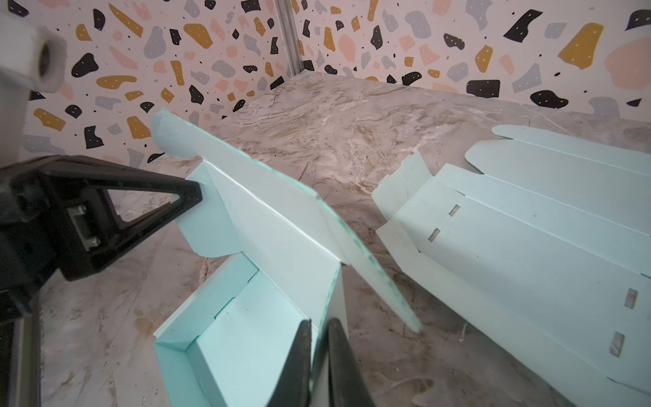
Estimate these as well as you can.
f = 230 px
How big is the depth gap between the point at x=455, y=74 and the point at x=75, y=243, in inches? Answer in JSON.
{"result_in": 12.8}

So how much further back is the point at x=419, y=109 than the point at x=475, y=154, then, in inches? Answer in JSON.
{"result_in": 4.6}

Of the two, the point at x=86, y=250 and the point at x=477, y=224, which one is farther back? Answer in JSON.
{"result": "point at x=477, y=224"}

is the point at x=541, y=139 further away than 6 inches from cam
Answer in JSON.
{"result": true}

What's the length of the vector from the point at x=455, y=74 to the point at x=477, y=224, in inches? Answer in JSON.
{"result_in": 13.7}

Give an estimate of the distance between the point at x=475, y=154 and the point at x=419, y=109. Answer in inches. Answer in JSON.
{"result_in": 6.2}

